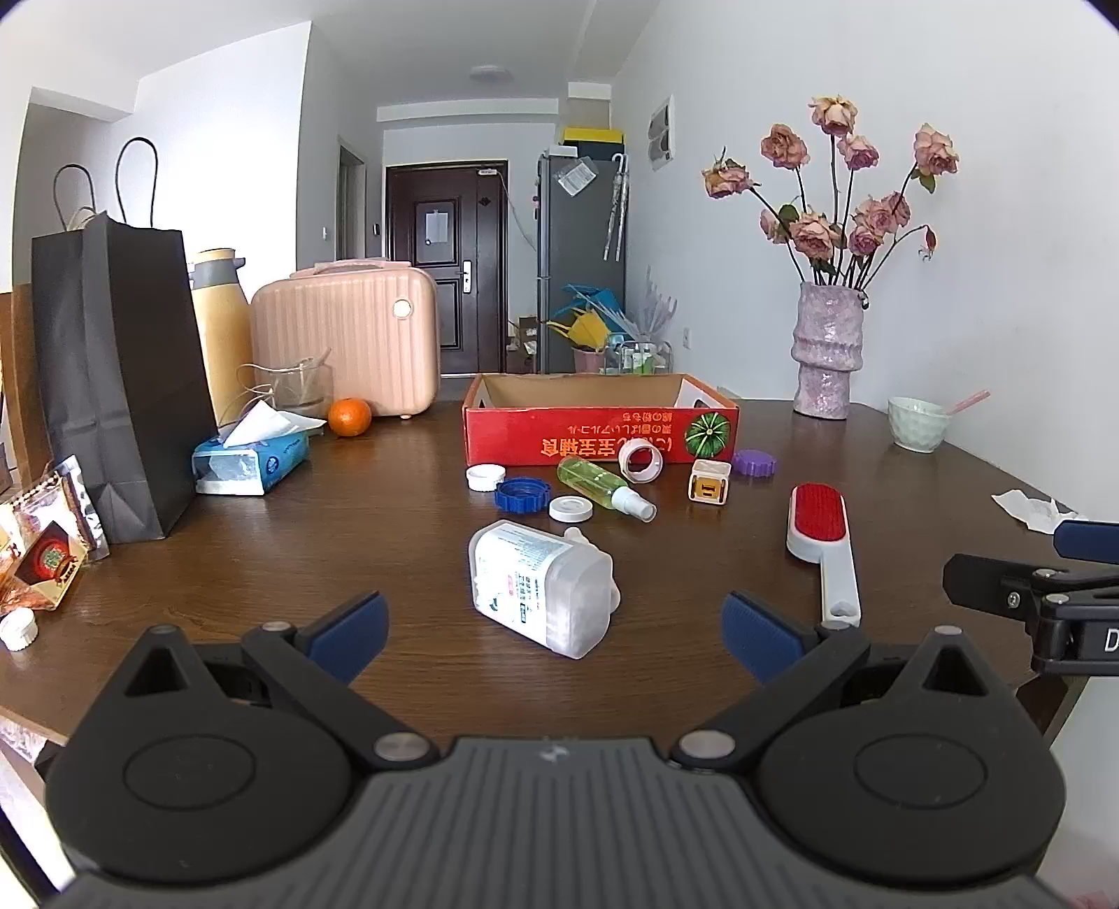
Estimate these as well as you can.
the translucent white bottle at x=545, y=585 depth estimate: 288 mm
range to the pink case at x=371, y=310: 728 mm
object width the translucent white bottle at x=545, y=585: 91 mm
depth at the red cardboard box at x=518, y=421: 589 mm
